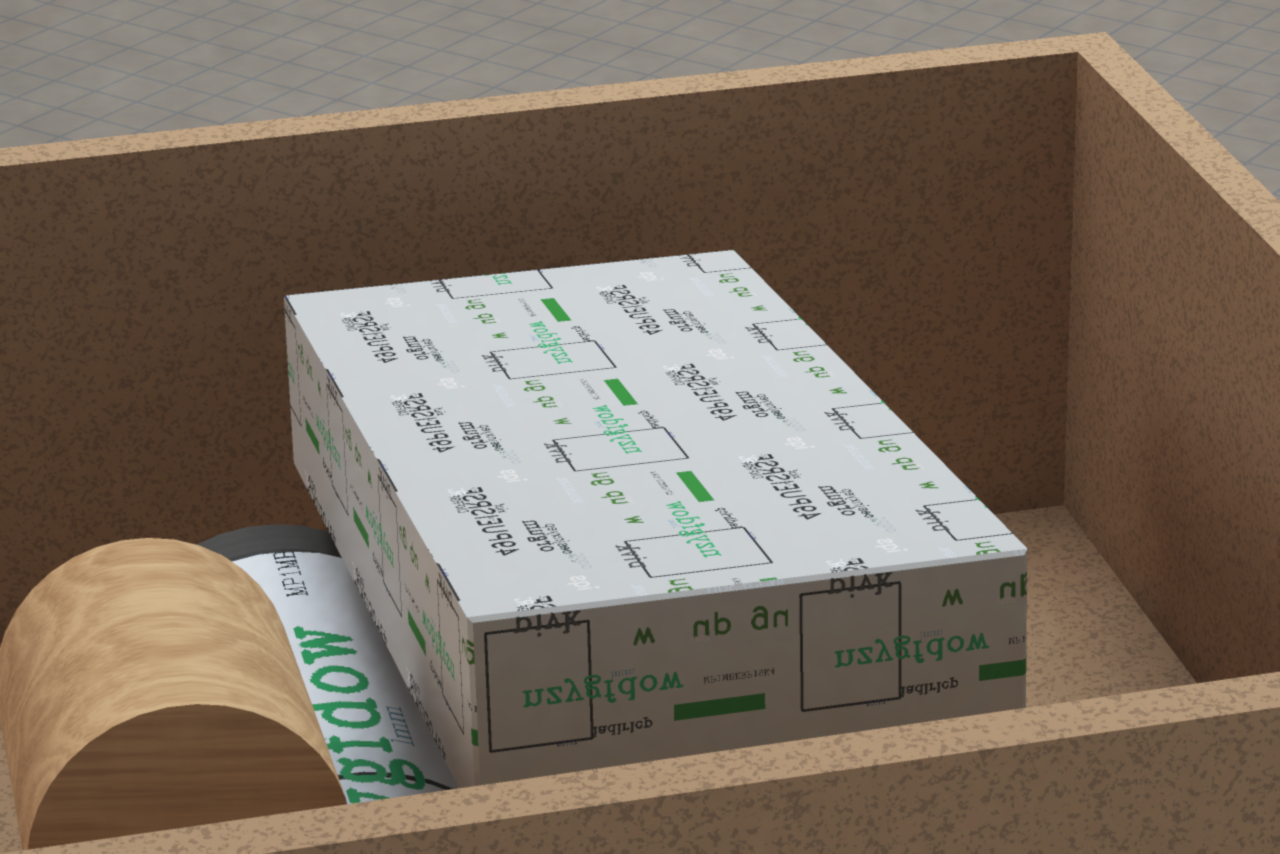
Taking point <872, 203> as the reference, how far behind it is point <158, 125> in depth in centimetres?
242.4
What's the z-distance of point <223, 453> from the camera in centimetres?
86.4
What's the distance to the box at <641, 518> from the camera position in centimetres?
67.4
How far does point <207, 283> lie from the point of view of this shot in centimetres?
84.5
